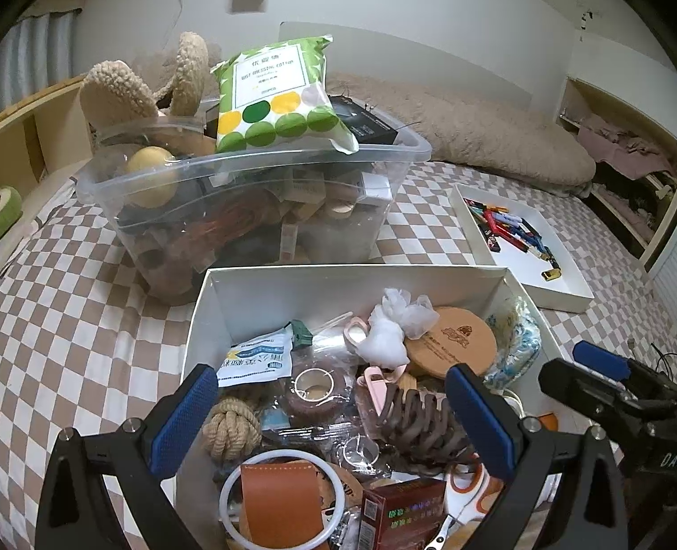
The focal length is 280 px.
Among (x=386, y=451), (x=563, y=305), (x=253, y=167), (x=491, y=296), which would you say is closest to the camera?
(x=386, y=451)

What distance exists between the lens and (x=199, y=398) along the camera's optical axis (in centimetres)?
8.7

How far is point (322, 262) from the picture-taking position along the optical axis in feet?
1.194

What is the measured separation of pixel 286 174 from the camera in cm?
24.7

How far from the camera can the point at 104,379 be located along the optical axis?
8.13 inches

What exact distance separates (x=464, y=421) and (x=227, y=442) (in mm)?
147

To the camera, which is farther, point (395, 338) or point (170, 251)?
point (170, 251)

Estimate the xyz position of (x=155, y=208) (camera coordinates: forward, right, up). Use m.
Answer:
(0.209, -0.170, 0.065)

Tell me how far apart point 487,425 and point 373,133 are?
0.285 metres

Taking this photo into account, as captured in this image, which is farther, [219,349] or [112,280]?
[112,280]

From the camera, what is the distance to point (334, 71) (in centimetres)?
72.5

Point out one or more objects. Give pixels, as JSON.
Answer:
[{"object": "clear bin", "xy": [252, 205]}]

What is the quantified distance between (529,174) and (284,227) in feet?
3.015

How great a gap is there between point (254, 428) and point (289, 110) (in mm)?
243

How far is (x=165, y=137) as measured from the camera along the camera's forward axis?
0.605ft

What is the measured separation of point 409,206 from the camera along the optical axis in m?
0.534

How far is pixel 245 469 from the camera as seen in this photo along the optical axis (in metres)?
0.120

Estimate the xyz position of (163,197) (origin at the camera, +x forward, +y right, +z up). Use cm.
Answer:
(20.5, -15.7, 7.3)
